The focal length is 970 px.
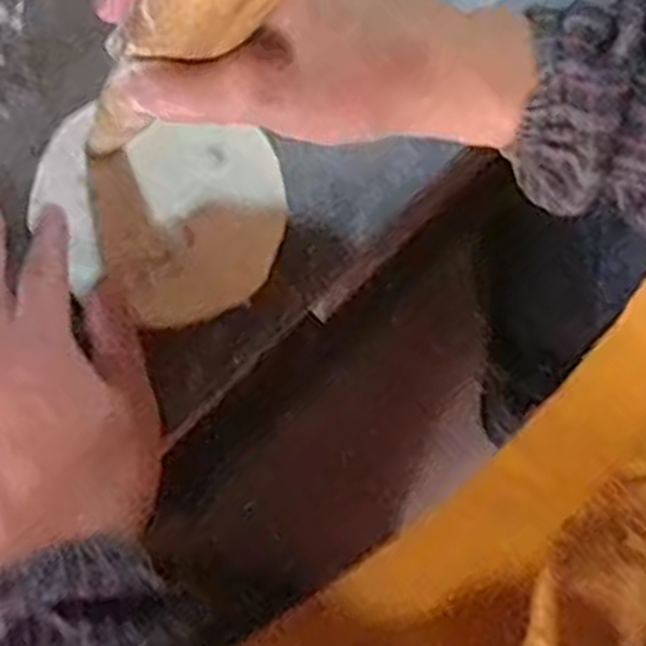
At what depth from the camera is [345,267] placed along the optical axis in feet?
1.521

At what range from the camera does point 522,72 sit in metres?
0.320

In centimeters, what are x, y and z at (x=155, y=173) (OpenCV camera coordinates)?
(-7.9, -7.1, 45.2)

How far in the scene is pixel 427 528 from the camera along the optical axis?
2.090ft

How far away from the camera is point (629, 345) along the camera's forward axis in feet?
1.981

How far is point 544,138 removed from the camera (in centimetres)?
31.9

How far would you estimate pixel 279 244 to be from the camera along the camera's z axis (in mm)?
457

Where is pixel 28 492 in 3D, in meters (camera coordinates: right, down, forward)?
(-0.113, 0.063, 0.392)

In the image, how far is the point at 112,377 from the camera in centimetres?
41.3

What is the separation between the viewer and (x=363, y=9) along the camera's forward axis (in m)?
0.315

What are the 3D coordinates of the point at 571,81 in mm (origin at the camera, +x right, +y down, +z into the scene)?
(79, -76, 300)

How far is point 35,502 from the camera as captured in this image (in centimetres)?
39.2
